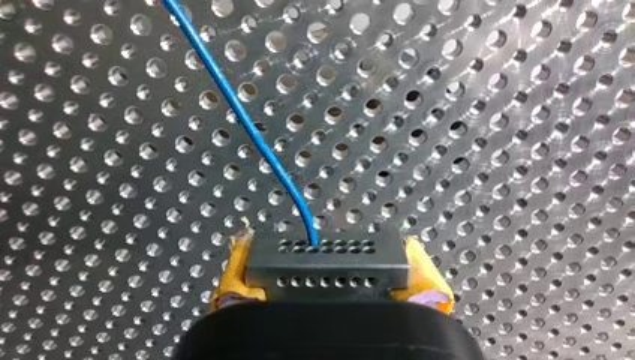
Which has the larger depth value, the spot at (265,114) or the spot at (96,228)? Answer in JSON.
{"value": "spot at (96,228)"}
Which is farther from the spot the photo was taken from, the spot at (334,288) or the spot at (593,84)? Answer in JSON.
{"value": "spot at (593,84)"}
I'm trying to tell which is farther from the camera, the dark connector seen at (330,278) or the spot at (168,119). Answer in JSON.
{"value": "spot at (168,119)"}
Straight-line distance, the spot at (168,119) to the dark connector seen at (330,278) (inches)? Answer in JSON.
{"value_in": 6.1}
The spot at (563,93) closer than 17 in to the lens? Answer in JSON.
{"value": true}
